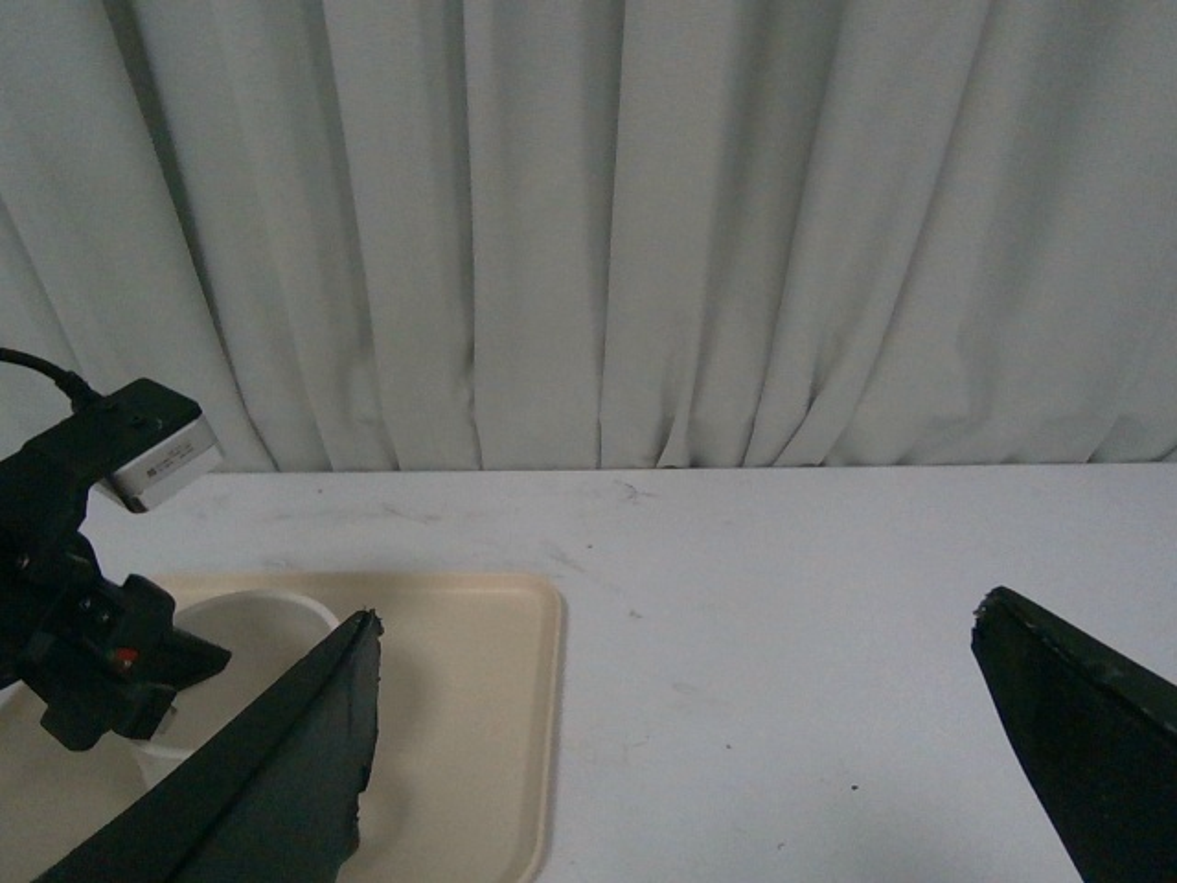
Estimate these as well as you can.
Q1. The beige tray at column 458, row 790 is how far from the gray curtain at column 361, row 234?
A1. 13.9 in

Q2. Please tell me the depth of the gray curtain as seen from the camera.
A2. 19.5 in

